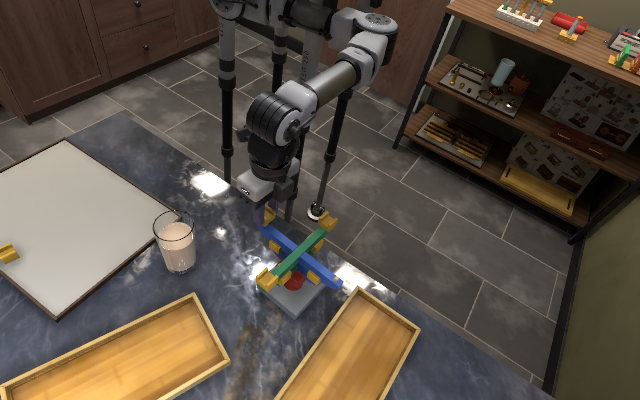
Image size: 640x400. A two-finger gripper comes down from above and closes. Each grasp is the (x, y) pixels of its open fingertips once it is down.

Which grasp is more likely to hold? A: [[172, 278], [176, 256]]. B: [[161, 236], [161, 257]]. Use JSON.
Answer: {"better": "B", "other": "misses"}

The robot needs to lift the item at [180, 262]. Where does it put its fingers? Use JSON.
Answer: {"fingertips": [[153, 244], [197, 243]]}

